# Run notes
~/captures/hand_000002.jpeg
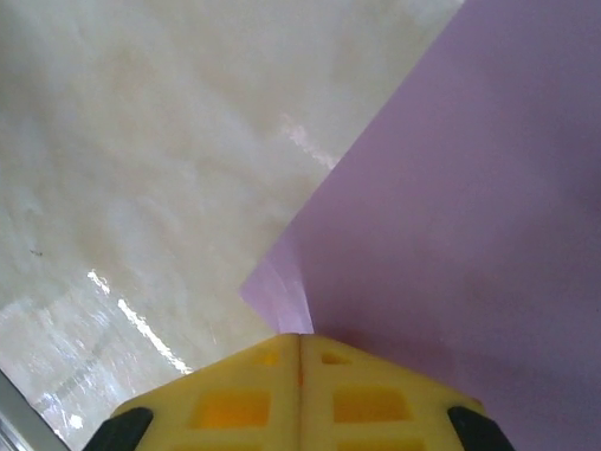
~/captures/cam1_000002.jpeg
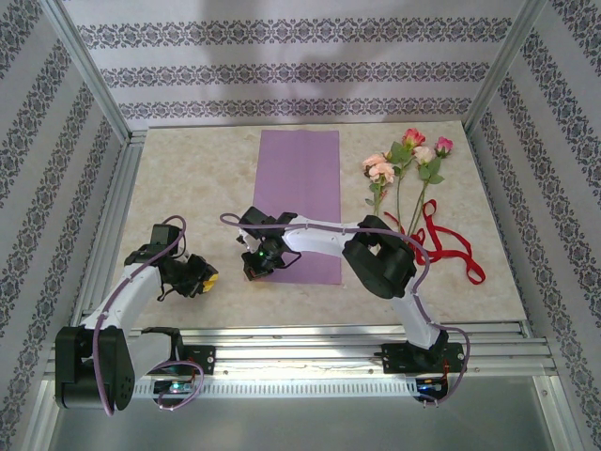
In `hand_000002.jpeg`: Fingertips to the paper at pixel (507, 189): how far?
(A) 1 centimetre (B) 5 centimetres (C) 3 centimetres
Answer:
B
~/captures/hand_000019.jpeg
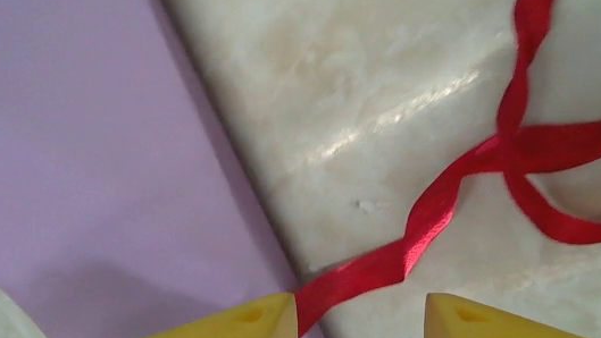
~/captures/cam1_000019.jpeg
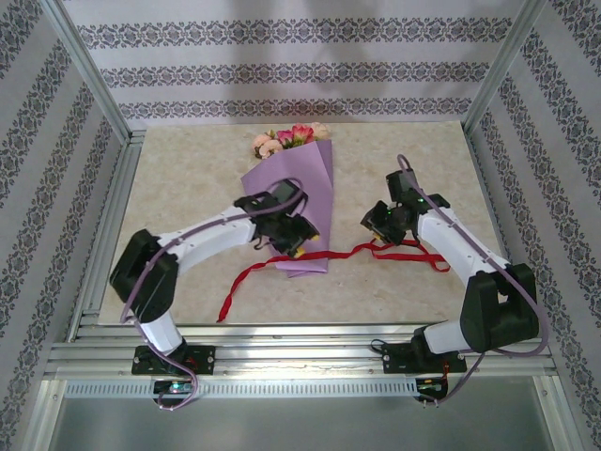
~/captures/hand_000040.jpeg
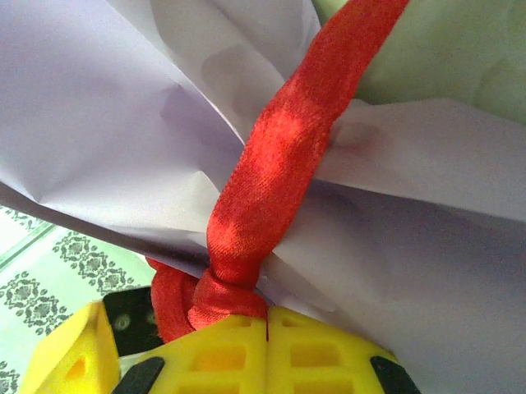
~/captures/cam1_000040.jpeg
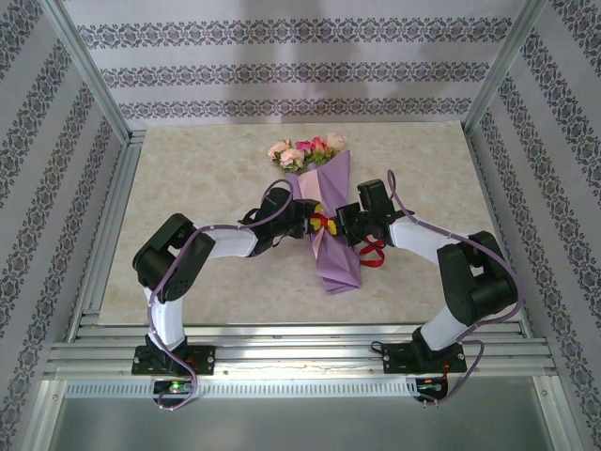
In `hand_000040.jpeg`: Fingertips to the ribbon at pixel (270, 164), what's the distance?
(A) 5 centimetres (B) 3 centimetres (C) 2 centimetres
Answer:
A
